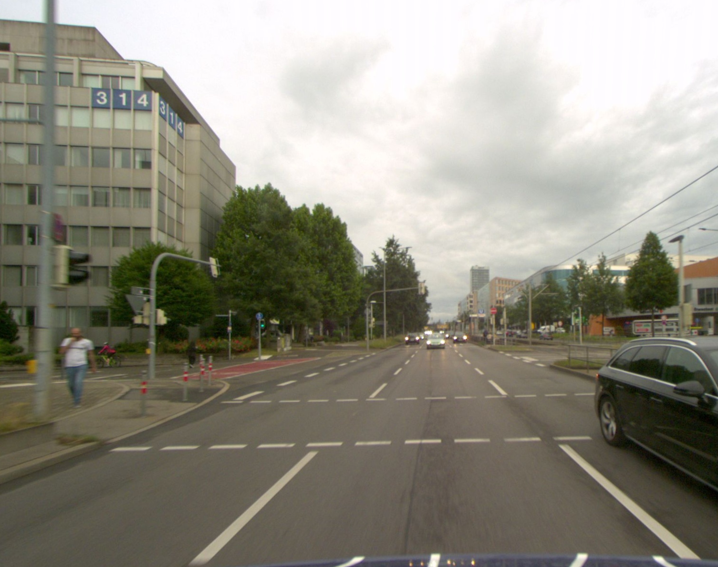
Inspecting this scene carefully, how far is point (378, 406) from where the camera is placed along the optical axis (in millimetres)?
9813

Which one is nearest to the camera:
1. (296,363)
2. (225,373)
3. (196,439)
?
(196,439)

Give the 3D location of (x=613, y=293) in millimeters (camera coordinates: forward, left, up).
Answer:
(59790, -38230, -1125)

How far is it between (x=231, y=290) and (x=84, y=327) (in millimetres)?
11721

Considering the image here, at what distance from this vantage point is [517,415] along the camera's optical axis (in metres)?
7.98

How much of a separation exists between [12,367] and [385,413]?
116ft

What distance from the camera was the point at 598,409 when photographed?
5.35 meters

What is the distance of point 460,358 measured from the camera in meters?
24.1

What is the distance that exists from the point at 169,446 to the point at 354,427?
9.73 ft

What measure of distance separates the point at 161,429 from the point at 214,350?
30.1 meters

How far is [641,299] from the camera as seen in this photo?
164 ft

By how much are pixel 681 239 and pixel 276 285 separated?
3223 cm

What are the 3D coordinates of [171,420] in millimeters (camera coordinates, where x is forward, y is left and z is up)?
(9538, 3755, -2870)

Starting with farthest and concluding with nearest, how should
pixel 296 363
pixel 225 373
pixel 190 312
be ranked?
pixel 190 312 → pixel 296 363 → pixel 225 373

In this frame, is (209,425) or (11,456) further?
(209,425)

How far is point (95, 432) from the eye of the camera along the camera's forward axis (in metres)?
8.45

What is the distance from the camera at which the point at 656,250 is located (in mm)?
49173

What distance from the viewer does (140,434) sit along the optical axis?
8.39 m

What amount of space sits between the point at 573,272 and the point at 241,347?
6148 cm

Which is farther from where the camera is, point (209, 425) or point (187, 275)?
point (187, 275)

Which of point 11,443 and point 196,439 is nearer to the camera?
point 11,443

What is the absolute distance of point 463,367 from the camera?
18.4 metres

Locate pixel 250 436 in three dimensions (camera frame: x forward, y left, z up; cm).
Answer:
(765, 179, -264)
